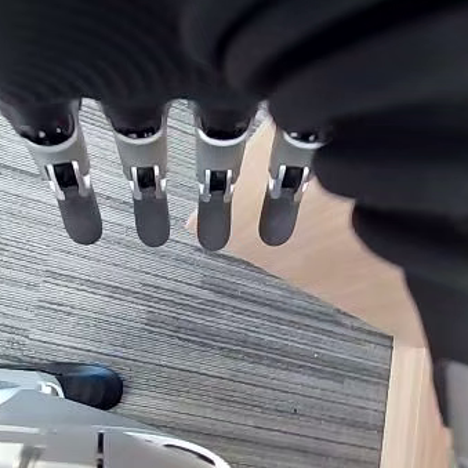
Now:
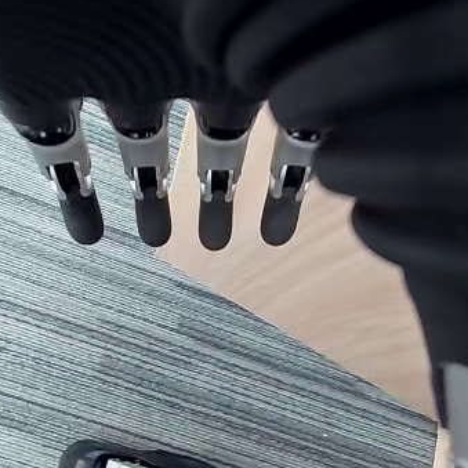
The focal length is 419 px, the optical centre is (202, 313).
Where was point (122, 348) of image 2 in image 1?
[161, 305]
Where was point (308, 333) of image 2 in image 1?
[306, 280]
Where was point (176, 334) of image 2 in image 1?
[200, 290]
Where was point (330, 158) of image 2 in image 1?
on the gripper
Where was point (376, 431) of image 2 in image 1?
[351, 349]
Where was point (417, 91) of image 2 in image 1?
on the gripper
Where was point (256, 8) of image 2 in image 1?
on the gripper
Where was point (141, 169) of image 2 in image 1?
on the gripper
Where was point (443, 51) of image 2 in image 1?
on the gripper
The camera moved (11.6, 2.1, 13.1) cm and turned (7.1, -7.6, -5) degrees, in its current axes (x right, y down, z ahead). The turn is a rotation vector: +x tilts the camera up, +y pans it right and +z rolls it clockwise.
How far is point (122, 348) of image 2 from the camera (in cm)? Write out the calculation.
Same point in image 1: (161, 305)
Lens distortion: small
Without the rotation = (161, 305) rotated by (-7.1, 7.6, 5) degrees = (215, 356)
Parallax in x = 215 - 122 = 93 px
Pixels from centre = 215 - 202 = 13 px
Depth = (focal length * move right - pixels from centre * move ahead) / parallax = (419 * 11.6 - 13 * 13.1) / 93 = (4860.4 - 170.3) / 93 = 4690.1 / 93 = 50.4 cm
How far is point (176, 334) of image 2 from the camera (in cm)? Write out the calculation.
Same point in image 1: (200, 290)
Lens distortion: small
Without the rotation = (200, 290) rotated by (-7.1, 7.6, 5) degrees = (256, 344)
Parallax in x = 256 - 176 = 80 px
Pixels from centre = 256 - 202 = 54 px
Depth = (focal length * move right - pixels from centre * move ahead) / parallax = (419 * 11.6 - 54 * 13.1) / 80 = (4860.4 - 707.4) / 80 = 4153 / 80 = 51.9 cm
